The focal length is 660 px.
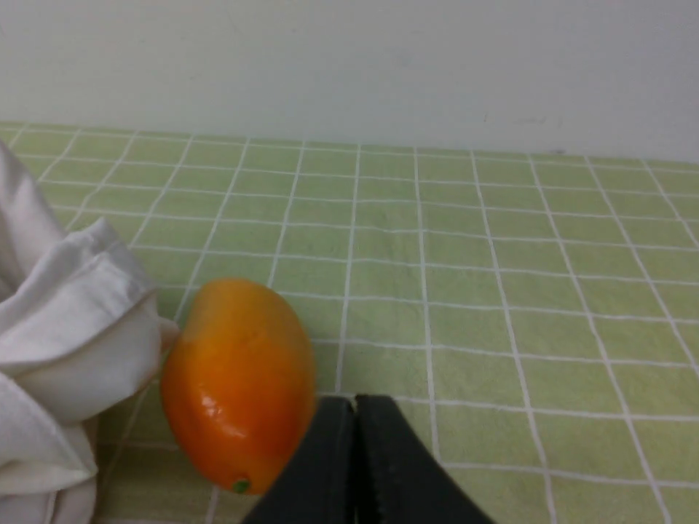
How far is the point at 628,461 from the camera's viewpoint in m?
0.097

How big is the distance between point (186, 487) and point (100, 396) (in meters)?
0.084

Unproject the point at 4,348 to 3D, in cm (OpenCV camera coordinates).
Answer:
(-11.4, 2.9, 21.4)

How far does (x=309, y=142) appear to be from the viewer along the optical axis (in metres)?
0.604

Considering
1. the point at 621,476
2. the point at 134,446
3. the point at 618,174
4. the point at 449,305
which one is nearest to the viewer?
the point at 621,476

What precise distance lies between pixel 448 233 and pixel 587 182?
158 millimetres

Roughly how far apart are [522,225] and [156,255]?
27.1cm

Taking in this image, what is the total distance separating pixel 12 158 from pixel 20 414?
13.2cm

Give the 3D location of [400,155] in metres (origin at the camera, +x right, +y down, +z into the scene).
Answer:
(0.045, -0.095, 0.593)

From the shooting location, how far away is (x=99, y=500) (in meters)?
0.289

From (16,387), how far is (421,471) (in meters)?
0.168

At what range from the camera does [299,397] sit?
0.944ft

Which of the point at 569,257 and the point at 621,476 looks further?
the point at 569,257

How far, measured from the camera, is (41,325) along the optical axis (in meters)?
0.223

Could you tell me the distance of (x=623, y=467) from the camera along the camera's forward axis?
0.313ft

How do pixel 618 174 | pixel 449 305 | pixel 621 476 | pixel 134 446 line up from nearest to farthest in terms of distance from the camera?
pixel 621 476 → pixel 134 446 → pixel 449 305 → pixel 618 174

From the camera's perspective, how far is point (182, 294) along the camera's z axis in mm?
413

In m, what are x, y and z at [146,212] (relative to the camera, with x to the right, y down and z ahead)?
(-0.153, -0.038, 0.494)

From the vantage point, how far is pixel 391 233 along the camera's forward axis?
489mm

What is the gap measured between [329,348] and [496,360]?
96mm

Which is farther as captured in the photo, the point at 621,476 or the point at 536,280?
the point at 536,280

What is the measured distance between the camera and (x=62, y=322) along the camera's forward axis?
0.227m
